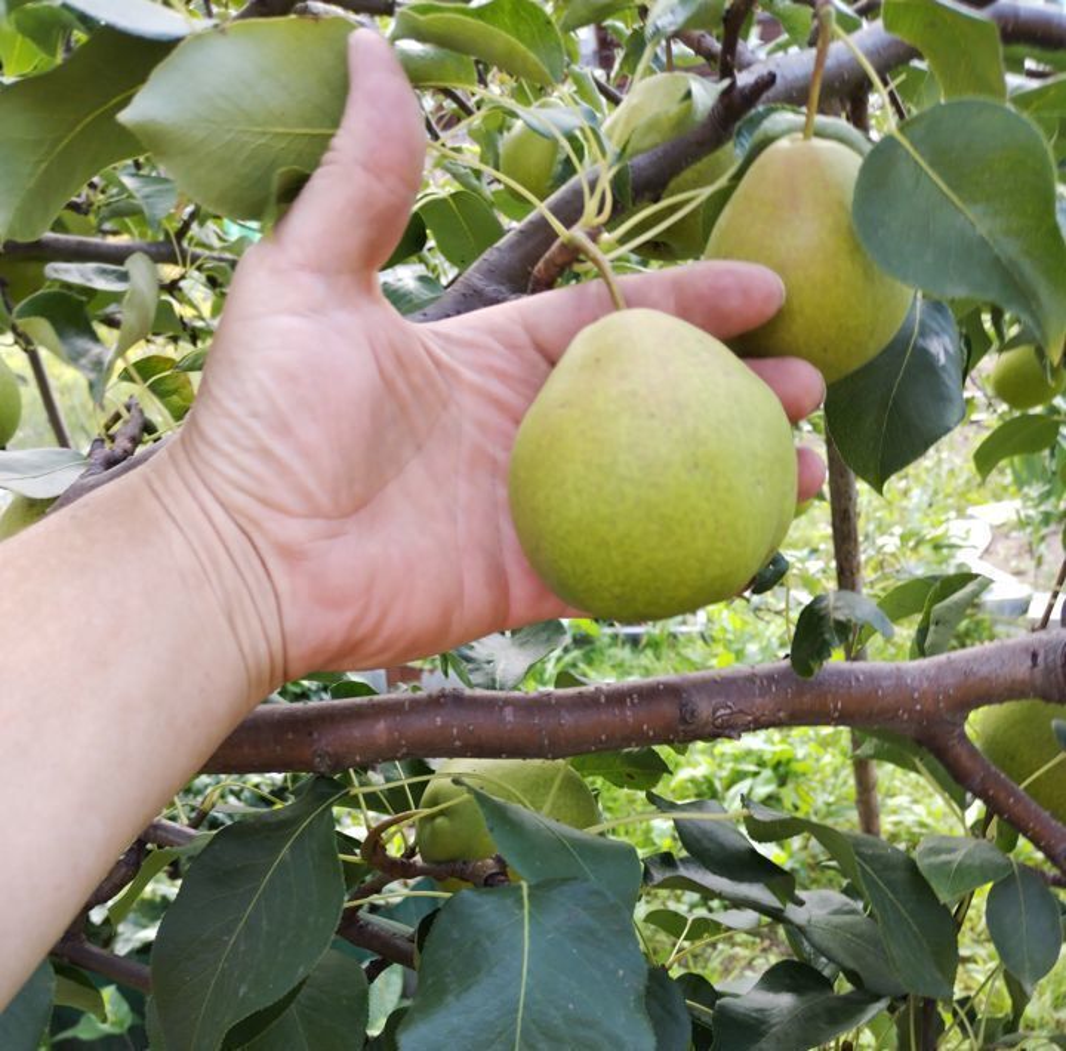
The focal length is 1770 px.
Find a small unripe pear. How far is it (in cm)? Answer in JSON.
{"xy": [652, 469], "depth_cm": 47.4}
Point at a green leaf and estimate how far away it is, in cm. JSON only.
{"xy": [246, 122], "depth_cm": 48.8}
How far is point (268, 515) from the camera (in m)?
0.56
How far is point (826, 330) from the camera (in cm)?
52.3
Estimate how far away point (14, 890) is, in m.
0.49
